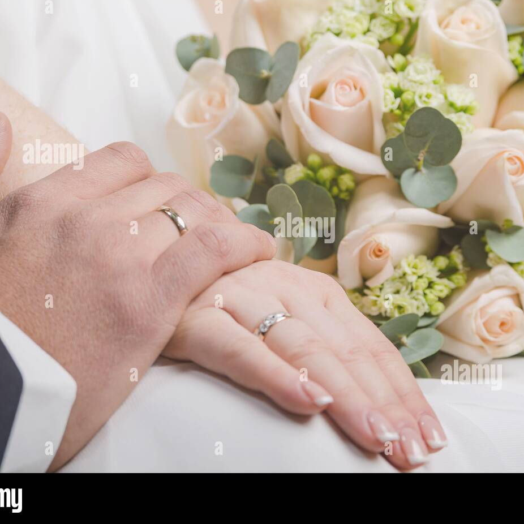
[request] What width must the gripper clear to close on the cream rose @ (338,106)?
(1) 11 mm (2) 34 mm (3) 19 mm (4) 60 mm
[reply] (4)
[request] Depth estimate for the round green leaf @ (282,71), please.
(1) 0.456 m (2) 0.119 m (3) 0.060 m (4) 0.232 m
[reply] (1)
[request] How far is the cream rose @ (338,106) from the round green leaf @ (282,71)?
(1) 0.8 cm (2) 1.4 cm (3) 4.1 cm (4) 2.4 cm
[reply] (3)
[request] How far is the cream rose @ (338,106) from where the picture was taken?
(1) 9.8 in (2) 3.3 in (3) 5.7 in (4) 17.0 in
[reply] (4)
